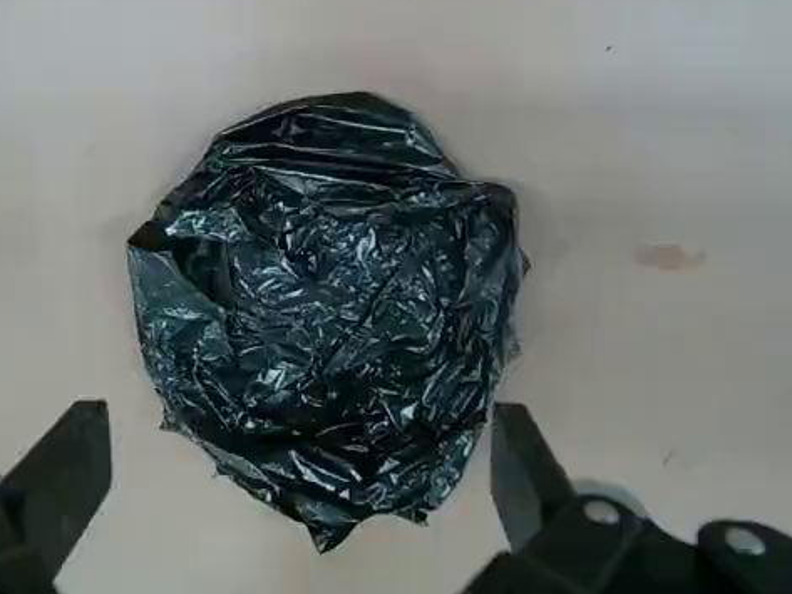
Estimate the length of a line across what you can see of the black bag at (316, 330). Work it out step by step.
True size ≈ 33.4 cm
Edge pixels: (214, 463), (449, 160)
Apparent size = √((449 − 214)² + (463 − 160)²) = 383 px
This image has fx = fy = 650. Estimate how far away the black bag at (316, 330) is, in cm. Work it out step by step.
Depth = focal length × true size ÷ apparent size = 650 × 33.4 ÷ 383 = 56.7 cm
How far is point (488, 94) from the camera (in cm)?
55.0
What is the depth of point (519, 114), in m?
0.56
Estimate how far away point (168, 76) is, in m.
0.55
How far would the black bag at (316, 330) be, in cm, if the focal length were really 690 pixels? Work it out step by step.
Depth = focal length × true size ÷ apparent size = 690 × 33.4 ÷ 383 = 60.2 cm
